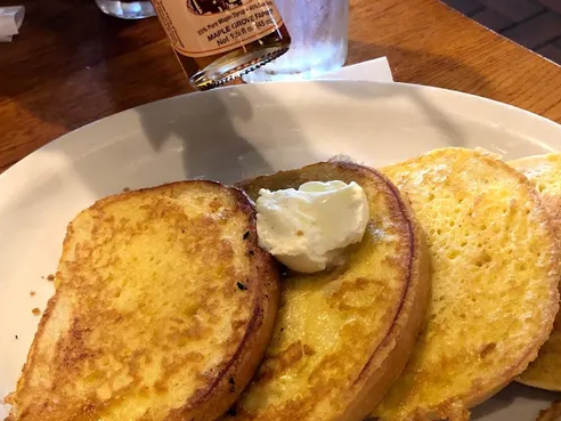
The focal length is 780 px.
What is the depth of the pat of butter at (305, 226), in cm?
30.4
